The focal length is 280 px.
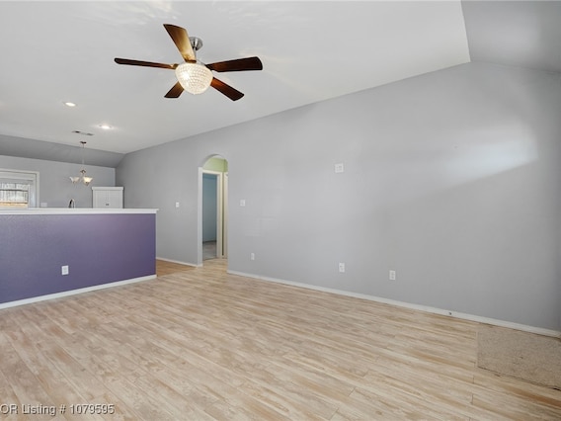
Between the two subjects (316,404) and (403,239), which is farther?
(403,239)

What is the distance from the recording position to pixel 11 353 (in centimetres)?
227

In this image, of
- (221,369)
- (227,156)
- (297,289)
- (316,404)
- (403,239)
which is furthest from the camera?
(227,156)

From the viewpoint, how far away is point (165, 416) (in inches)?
62.6

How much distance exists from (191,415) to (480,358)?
2225mm

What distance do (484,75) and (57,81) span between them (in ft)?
16.3

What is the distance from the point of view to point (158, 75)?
3.30 meters

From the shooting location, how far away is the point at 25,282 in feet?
11.5

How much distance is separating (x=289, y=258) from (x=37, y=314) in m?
3.24

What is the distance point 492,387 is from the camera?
74.7 inches

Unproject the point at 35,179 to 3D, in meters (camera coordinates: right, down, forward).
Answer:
(-6.26, -0.79, 7.02)

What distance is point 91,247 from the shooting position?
13.6ft

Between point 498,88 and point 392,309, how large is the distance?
2644mm

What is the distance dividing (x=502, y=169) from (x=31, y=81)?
18.2ft

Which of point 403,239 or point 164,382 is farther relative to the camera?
point 403,239

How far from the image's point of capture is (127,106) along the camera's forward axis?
432 centimetres

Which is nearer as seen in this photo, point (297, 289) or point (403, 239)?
point (403, 239)

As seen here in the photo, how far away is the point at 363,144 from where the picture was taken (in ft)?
12.3

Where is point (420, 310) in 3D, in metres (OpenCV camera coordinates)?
(1.64, 1.18, 3.31)

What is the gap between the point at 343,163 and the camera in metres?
3.93

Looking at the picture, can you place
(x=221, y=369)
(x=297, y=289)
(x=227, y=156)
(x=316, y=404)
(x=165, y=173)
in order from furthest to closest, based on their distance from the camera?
(x=165, y=173)
(x=227, y=156)
(x=297, y=289)
(x=221, y=369)
(x=316, y=404)

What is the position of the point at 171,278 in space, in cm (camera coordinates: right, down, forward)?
(-192, 119, 486)

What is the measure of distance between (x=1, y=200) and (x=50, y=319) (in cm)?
575
